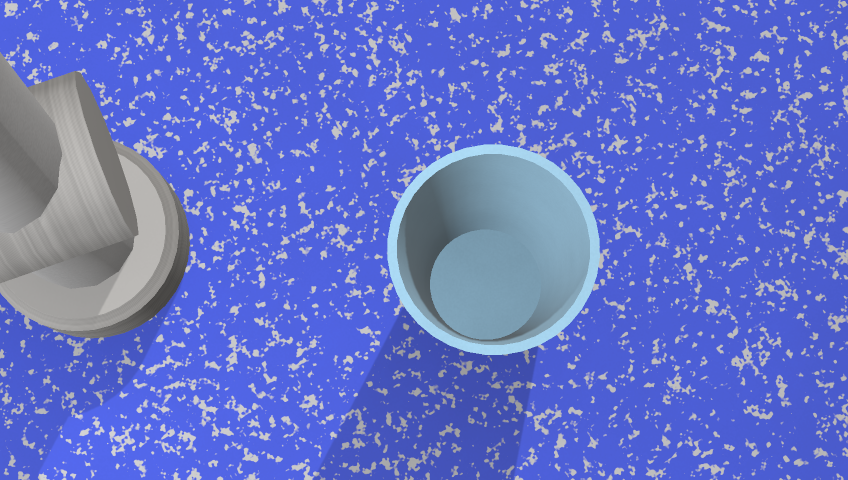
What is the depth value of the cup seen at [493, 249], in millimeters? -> 628 millimetres.
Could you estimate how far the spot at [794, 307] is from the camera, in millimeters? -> 628 millimetres.
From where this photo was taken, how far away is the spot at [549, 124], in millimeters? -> 639 millimetres.
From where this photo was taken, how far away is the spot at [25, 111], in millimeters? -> 451 millimetres.
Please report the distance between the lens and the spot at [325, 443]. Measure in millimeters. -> 623 millimetres.
